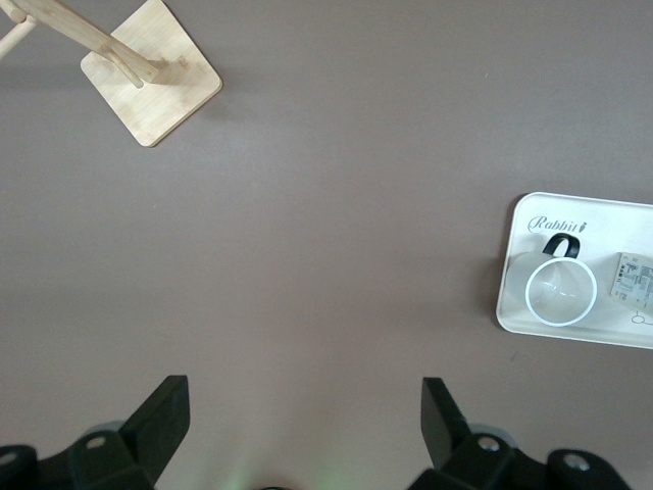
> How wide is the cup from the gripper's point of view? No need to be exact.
About 98 millimetres across.
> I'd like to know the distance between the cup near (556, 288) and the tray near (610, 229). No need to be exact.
About 119 millimetres.
